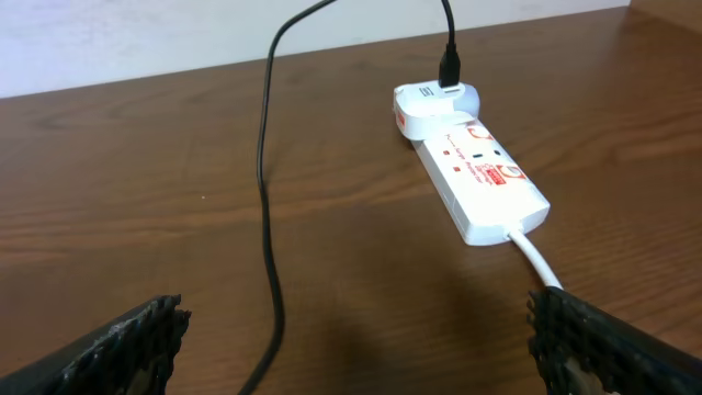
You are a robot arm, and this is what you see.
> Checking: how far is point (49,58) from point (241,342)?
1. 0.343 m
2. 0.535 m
2.
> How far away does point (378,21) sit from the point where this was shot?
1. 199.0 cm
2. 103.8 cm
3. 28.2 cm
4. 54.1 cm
4.
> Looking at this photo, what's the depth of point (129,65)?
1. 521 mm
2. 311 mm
1.
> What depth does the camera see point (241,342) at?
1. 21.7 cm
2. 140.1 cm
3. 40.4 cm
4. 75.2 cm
1.
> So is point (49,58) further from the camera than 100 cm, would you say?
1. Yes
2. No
2.
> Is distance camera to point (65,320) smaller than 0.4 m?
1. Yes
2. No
1.
